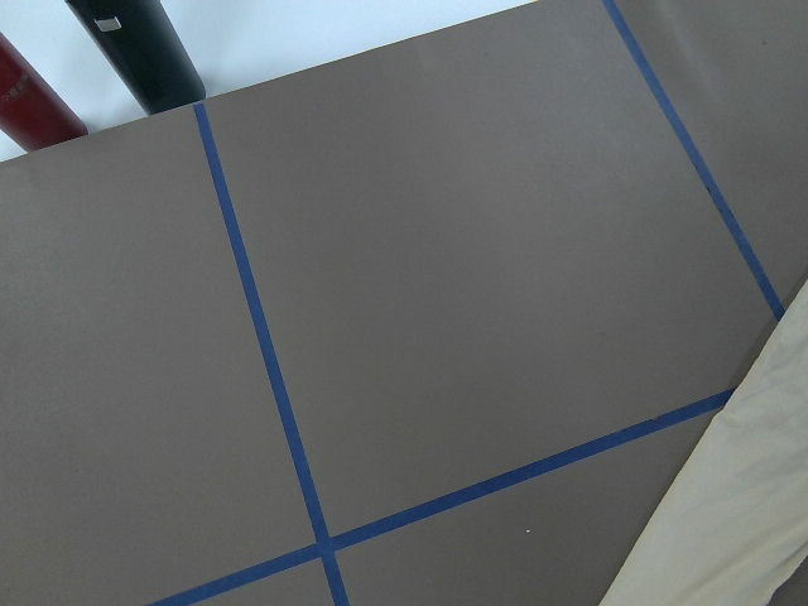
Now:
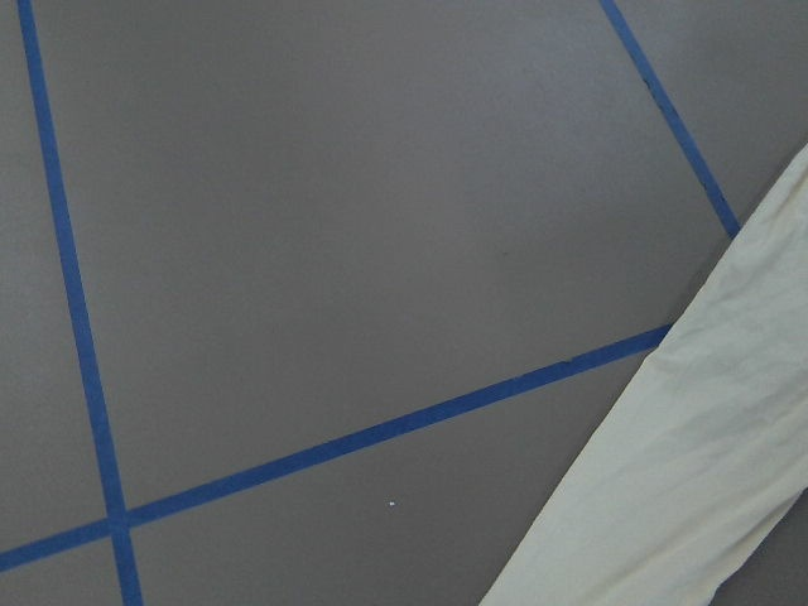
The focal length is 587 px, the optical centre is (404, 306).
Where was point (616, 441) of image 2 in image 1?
[694, 482]
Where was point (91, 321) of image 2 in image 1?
[288, 392]
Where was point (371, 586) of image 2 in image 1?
[517, 592]
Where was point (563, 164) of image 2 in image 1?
[644, 260]
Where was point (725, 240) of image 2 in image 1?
[772, 321]
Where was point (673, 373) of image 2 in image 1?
[735, 428]
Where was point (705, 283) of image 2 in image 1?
[758, 357]
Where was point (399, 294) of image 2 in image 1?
[522, 368]
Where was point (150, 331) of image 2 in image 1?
[334, 399]
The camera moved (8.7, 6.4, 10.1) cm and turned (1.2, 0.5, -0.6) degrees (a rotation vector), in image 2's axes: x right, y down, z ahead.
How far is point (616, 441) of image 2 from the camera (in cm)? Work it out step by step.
Match in image 1: (694, 482)
Lens distortion: small
Without the rotation = (694, 482) rotated by (-1.2, -0.5, 0.6) degrees = (688, 498)
Parallax in x = 688 - 616 = 72 px
Pixels from centre = 688 - 404 = 284 px
Depth = (focal length * move right - pixels from centre * move ahead) / parallax = (587 * 8.7 - 284 * 10.1) / 72 = (5106.9 - 2868.4) / 72 = 2238.5 / 72 = 31.1 cm
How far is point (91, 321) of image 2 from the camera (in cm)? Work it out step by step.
Match in image 1: (288, 392)
Lens distortion: small
Without the rotation = (288, 392) rotated by (-1.2, -0.5, 0.6) degrees = (281, 404)
Parallax in x = 281 - 91 = 190 px
Pixels from centre = 281 - 404 = -123 px
Depth = (focal length * move right - pixels from centre * move ahead) / parallax = (587 * 8.7 - (-123) * 10.1) / 190 = (5106.9 - (-1242.3)) / 190 = 6349.2 / 190 = 33.4 cm
